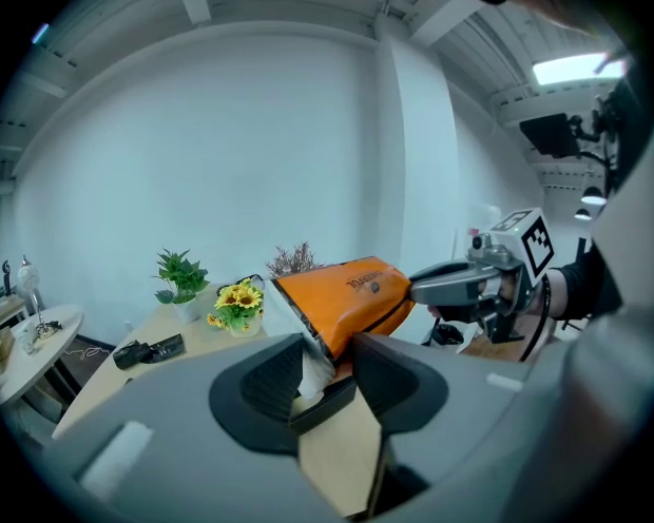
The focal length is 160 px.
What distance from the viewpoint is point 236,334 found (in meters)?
0.475

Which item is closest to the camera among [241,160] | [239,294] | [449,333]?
[239,294]

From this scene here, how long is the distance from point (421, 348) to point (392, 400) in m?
0.034

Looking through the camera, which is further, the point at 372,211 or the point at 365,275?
the point at 372,211

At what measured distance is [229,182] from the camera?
806 millimetres

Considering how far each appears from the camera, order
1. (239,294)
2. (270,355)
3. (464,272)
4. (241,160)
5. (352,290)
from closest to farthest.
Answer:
1. (270,355)
2. (352,290)
3. (464,272)
4. (239,294)
5. (241,160)

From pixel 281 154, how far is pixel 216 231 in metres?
0.614

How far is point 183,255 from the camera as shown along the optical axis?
21.20 inches

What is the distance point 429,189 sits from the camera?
32.60 inches

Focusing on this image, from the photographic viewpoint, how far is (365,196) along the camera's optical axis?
3.338 feet

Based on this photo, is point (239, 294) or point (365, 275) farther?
point (239, 294)

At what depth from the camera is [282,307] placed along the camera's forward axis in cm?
12.0

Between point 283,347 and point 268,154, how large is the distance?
3.452 ft

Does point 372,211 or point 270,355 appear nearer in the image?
point 270,355

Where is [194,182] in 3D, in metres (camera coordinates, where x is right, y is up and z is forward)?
(-0.812, 0.479, 0.748)

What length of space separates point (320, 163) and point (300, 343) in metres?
1.034

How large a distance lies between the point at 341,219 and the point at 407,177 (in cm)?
48.0

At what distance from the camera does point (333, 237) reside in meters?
1.041

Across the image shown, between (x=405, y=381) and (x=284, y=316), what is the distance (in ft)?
0.305

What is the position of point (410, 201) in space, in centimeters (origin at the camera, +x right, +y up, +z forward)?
(48.2, 34.3, 82.0)

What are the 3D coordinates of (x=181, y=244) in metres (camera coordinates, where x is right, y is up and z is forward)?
(-0.941, 0.110, 0.821)

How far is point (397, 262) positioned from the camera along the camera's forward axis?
36.36 inches

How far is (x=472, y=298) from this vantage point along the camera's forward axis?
0.433 feet
